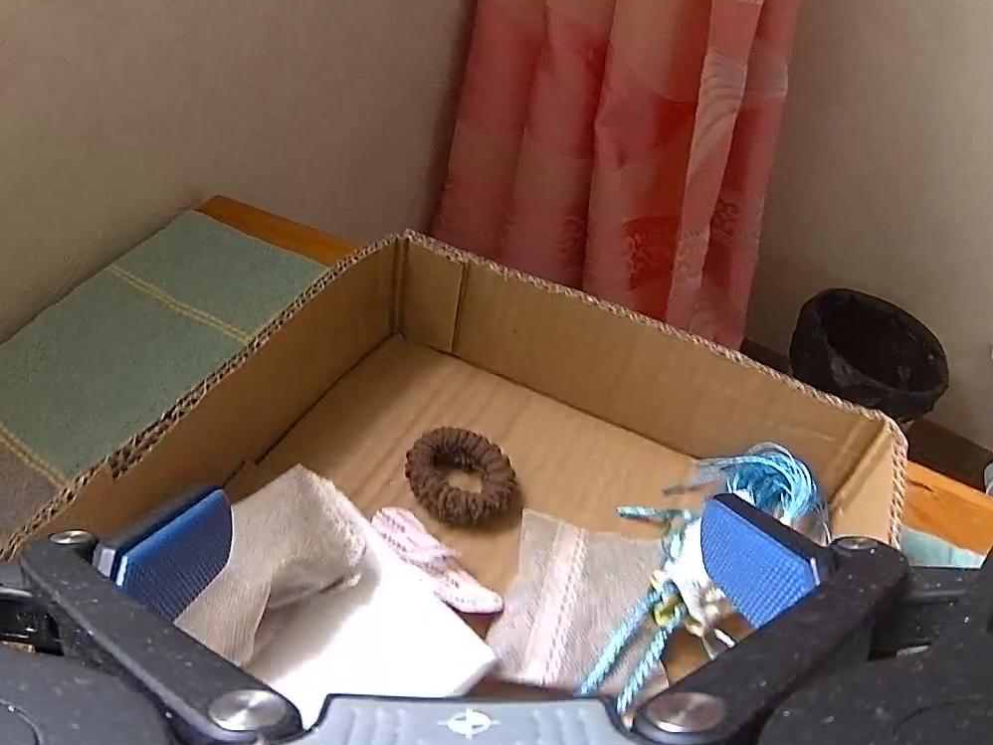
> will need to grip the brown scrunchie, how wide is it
approximately 45 mm
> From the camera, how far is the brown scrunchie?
approximately 304 mm
